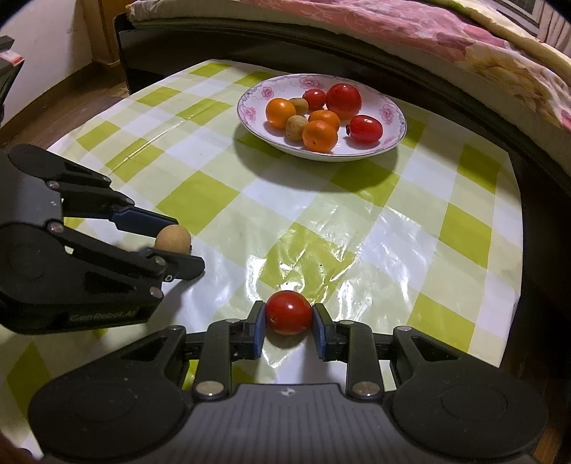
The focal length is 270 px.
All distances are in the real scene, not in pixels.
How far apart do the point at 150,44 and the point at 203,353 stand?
81.5 cm

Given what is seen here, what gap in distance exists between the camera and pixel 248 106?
0.260m

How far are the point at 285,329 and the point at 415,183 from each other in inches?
7.83

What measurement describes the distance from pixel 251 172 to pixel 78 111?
1.537 ft

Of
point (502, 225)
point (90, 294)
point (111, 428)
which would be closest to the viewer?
point (111, 428)

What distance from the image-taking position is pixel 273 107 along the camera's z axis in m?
0.250

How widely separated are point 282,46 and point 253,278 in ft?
1.211

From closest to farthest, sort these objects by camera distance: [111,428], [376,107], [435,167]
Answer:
[111,428]
[435,167]
[376,107]

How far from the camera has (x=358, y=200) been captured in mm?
225

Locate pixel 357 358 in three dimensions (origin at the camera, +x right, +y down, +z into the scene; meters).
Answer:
(0.021, 0.033, 0.072)

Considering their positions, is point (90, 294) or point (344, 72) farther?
point (344, 72)

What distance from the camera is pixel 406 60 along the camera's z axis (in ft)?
0.830

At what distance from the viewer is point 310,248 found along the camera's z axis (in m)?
0.198

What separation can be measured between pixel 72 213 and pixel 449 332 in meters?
0.264

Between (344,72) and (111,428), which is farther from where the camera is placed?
(344,72)

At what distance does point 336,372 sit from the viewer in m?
0.150

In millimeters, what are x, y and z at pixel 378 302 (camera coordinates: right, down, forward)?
(63, 37, 175)

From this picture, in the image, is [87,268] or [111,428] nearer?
[111,428]

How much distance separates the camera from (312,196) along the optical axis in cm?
22.5

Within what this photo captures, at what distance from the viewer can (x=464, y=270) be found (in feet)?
0.616

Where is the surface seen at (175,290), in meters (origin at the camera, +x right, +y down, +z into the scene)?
(-0.080, 0.030, 0.176)

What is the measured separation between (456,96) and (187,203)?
0.335 m

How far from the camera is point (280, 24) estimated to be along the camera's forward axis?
1.036 ft
